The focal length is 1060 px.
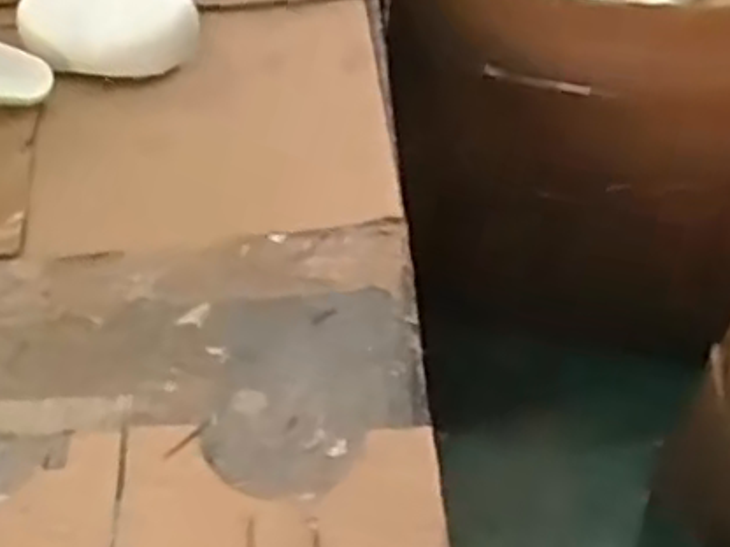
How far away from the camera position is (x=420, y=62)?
1.52m

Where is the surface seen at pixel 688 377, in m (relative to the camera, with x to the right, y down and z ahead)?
(0.508, 0.168, 1.737)

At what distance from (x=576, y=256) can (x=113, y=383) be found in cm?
94.6

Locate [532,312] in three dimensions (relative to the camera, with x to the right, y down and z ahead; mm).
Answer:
(265, 65, 1735)

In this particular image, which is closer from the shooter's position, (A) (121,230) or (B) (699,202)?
(A) (121,230)

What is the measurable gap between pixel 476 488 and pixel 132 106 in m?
0.86

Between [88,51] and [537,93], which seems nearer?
[88,51]

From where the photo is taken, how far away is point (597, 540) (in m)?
1.63

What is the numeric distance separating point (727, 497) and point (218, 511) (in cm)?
81.5

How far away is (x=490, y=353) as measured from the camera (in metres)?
1.73

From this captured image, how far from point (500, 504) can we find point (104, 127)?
891 mm

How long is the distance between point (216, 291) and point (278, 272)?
2.34 inches

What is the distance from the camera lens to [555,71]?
141.9cm

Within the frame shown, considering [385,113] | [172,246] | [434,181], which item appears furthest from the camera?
[434,181]

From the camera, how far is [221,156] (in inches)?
42.00

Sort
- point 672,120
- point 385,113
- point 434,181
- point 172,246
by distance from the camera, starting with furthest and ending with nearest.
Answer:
1. point 434,181
2. point 672,120
3. point 385,113
4. point 172,246

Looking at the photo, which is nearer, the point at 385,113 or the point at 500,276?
the point at 385,113

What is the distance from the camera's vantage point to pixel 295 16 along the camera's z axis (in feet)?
4.04

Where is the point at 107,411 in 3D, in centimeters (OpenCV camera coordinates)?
(-20.9, 11.2, 83.8)

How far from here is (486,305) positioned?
173.0cm

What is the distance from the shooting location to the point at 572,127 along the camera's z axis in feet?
4.85

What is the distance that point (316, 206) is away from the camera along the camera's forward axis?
1021 millimetres

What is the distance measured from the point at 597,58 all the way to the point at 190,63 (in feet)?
1.72
